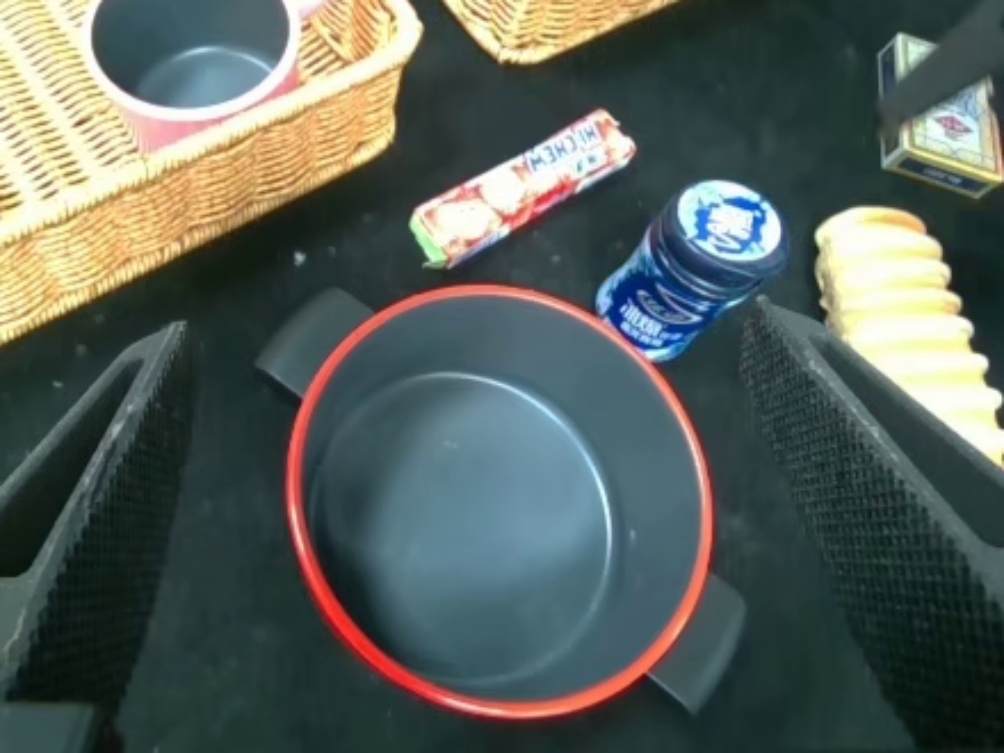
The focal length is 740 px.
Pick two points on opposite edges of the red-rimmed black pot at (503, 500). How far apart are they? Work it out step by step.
Actual size ≈ 14.5 cm
Edges: (489, 286), (514, 717)
Size in pixels = √((514 − 489)² + (717 − 286)²) = 432 px
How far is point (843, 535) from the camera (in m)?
0.100
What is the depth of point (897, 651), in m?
0.089
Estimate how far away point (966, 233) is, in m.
0.418
